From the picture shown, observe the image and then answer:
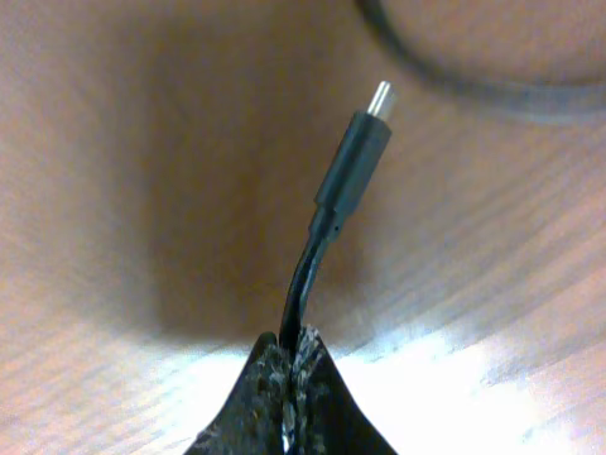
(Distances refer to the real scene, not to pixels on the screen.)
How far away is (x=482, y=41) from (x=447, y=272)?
5.9 cm

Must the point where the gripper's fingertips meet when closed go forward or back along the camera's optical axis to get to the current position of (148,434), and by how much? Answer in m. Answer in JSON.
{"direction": "forward", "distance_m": 0.022}

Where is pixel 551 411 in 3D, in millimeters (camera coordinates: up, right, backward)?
(-51, 68, -117)

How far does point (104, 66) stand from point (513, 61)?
0.337 feet

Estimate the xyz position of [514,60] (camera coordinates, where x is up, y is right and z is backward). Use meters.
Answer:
(0.041, 0.052, -0.103)

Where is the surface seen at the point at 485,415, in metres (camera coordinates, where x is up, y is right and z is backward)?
(-0.052, 0.051, -0.117)

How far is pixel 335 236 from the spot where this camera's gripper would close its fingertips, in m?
0.04

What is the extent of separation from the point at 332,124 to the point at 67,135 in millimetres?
70

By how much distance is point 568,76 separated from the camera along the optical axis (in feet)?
0.34

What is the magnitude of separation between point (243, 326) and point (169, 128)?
0.186ft

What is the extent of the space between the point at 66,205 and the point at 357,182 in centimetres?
7.8

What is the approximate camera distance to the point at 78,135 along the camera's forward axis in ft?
0.34

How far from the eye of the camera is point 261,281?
0.11m

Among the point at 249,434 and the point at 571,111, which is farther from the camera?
the point at 571,111

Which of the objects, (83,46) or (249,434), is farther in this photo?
(83,46)

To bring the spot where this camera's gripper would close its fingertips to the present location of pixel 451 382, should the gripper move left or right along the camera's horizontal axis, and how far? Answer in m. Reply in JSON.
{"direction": "right", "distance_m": 0.047}

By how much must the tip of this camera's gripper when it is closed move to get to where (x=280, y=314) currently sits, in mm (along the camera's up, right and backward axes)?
(11, 0, -17)

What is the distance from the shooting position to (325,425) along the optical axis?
62 mm

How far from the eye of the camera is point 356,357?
114mm

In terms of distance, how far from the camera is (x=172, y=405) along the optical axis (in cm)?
11.6

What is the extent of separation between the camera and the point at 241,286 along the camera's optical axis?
110 mm

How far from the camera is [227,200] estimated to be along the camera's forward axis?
10.7 centimetres

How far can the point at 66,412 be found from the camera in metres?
0.12

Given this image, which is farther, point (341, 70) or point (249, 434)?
point (341, 70)

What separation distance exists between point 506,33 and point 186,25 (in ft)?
0.26
